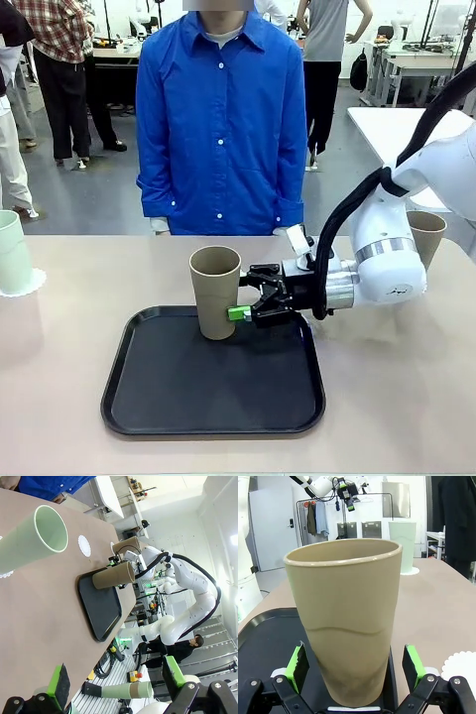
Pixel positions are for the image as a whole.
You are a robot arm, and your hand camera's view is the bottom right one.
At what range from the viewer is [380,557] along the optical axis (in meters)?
0.095

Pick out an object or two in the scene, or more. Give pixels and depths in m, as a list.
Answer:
- bare coaster [473,676]: 0.184 m
- cup [346,625]: 0.108 m

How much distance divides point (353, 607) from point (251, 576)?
1.990ft

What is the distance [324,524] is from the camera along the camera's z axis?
352.3 centimetres

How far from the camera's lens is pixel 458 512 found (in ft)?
4.977

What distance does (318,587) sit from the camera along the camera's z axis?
9.8cm

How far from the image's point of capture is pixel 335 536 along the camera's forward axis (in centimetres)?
373.6

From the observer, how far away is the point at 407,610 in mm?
351

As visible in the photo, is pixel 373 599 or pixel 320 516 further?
pixel 320 516

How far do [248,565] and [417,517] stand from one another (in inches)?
148.38

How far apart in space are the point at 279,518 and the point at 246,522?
3519 millimetres

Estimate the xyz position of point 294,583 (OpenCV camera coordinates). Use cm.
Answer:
(-3.8, -0.7, 10.6)

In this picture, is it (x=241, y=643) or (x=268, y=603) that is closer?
(x=241, y=643)

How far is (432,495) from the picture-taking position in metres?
3.346

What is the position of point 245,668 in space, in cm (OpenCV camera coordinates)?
(-16.3, 10.7, 21.1)

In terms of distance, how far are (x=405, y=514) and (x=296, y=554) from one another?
3923mm

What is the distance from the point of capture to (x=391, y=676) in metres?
0.189

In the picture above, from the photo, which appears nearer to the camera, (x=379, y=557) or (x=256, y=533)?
(x=379, y=557)
